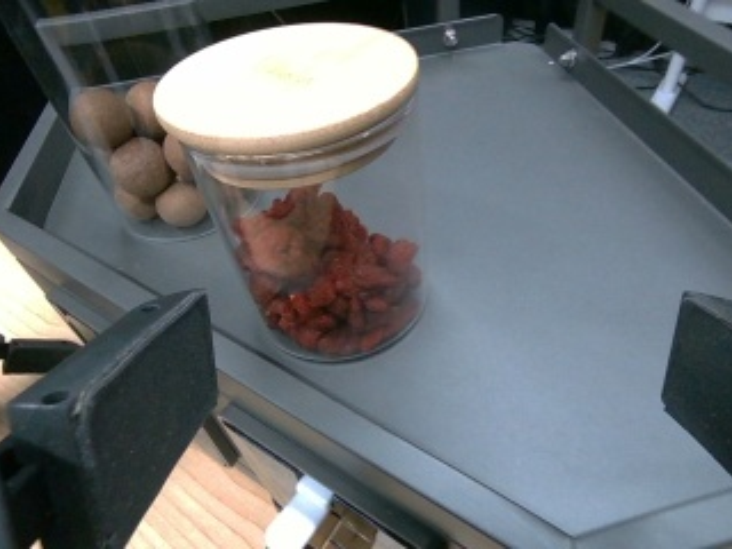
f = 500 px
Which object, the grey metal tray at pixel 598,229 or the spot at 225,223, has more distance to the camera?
grey metal tray at pixel 598,229
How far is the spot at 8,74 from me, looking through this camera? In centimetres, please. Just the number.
74.8
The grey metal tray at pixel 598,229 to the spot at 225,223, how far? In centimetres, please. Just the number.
14.5
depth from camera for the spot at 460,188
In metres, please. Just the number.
0.224
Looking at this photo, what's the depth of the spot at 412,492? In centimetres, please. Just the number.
11.8
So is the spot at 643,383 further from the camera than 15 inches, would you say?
No
